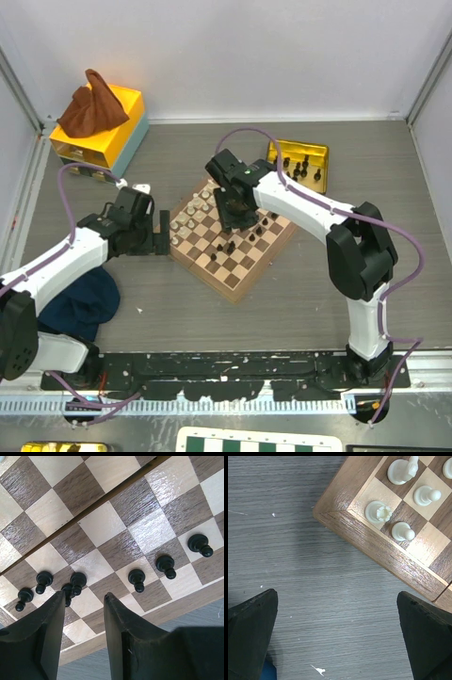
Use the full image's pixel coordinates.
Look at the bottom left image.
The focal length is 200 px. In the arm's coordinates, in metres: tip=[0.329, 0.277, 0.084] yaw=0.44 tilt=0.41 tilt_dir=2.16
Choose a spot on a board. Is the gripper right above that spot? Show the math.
Board: at (153, 530)
Spot straight below the gripper: (86, 568)
Gap right in the picture ≈ 0.056 m
Gap up in the picture ≈ 0.037 m
Picture right, in the arm's axes = (cos(yaw), sin(yaw)) = (cos(0.44), sin(0.44)) = (0.905, 0.426)
Picture up, in the arm's axes = (-sin(yaw), cos(yaw)) = (-0.426, 0.905)
Move = gap right × picture right + gap up × picture up = 0.056 × (0.905, 0.426) + 0.037 × (-0.426, 0.905) = (0.035, 0.057) m
Goal = tip + move = (0.329, 0.277) + (0.035, 0.057) = (0.364, 0.334) m
Length of the move = √(0.035² + 0.057²) = 0.067 m
Lined up (within 0.02 m)? 0.067 ≥ 0.02, so no
